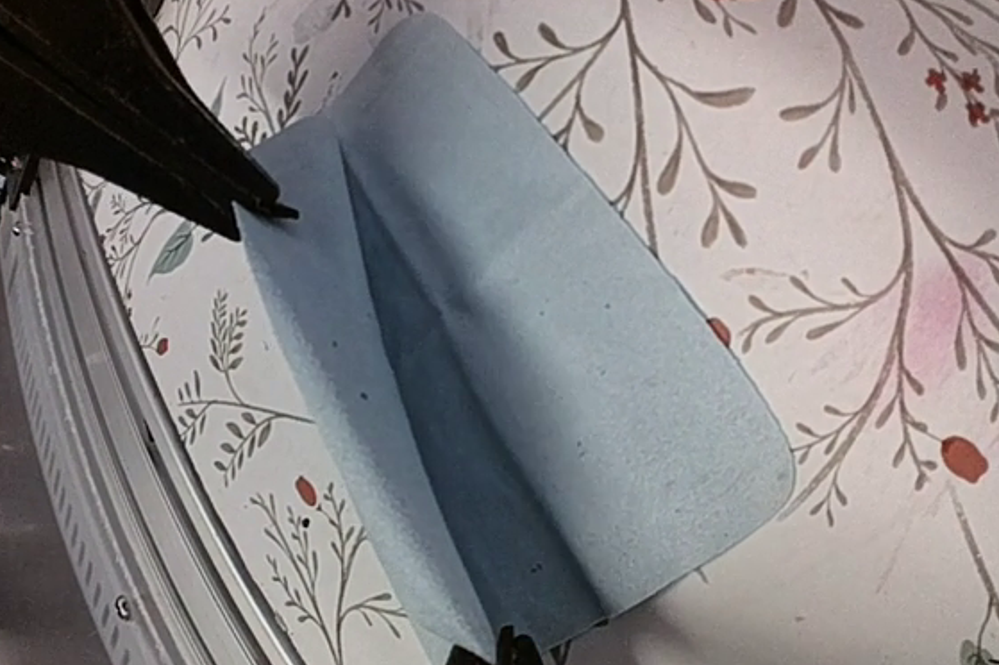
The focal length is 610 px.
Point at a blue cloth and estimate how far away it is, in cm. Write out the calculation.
Location: (549, 440)
Edges: (327, 444), (637, 237)
Size in pixels = √((637 − 327)² + (444 − 237)²) = 373 px
Real size ≈ 6.5 cm
Depth = focal length × real size ÷ size in pixels = 610 × 6.5 ÷ 373 = 10.6 cm
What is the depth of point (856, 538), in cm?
7.8
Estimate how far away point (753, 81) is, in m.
0.090
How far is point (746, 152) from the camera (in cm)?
9.1
